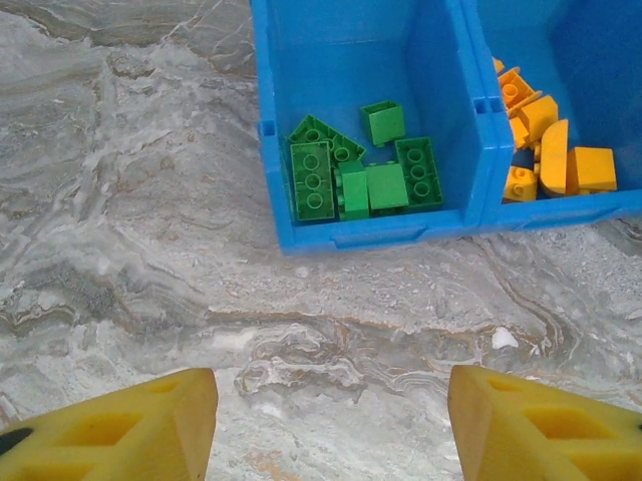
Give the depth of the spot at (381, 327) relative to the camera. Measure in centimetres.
33 centimetres
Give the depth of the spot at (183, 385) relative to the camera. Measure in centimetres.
8 centimetres
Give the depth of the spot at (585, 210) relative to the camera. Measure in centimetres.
30 centimetres
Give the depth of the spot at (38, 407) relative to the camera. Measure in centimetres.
32 centimetres
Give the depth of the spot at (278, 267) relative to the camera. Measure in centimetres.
35 centimetres
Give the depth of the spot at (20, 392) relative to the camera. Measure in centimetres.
32 centimetres
